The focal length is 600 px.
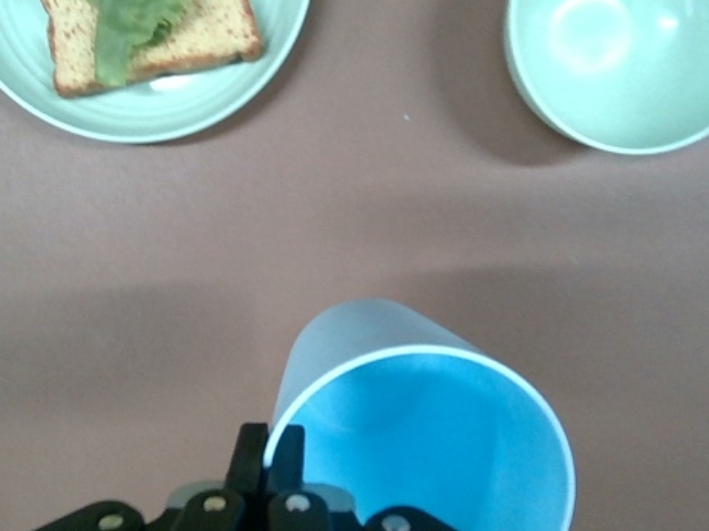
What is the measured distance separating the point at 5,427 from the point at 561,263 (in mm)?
359

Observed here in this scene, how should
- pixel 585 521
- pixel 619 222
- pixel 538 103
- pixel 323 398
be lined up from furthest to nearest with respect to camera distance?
pixel 585 521 → pixel 619 222 → pixel 538 103 → pixel 323 398

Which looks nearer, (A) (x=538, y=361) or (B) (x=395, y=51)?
(B) (x=395, y=51)

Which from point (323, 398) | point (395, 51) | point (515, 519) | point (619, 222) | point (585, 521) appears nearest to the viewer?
point (515, 519)

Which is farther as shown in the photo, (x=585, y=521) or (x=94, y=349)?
(x=585, y=521)

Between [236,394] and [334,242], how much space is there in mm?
112

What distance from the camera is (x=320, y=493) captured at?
0.136 metres

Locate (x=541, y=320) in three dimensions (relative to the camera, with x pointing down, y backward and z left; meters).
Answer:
(0.034, -0.375, -0.114)

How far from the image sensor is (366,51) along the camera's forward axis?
34.2 cm

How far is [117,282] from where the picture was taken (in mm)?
348

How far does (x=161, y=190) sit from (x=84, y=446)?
0.168m

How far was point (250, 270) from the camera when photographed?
0.355 metres

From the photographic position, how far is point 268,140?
1.131 feet

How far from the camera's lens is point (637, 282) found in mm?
377

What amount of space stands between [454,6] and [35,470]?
1.249 feet

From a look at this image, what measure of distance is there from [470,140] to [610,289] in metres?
0.127

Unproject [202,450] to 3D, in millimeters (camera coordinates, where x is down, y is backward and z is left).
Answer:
(116, -368, 96)

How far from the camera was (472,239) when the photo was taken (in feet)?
1.194

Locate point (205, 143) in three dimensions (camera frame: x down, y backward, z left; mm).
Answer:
(-72, -342, 87)

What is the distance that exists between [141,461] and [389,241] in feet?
0.682

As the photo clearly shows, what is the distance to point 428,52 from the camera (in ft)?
1.134

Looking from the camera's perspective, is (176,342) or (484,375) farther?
(176,342)

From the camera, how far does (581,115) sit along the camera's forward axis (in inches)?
13.39
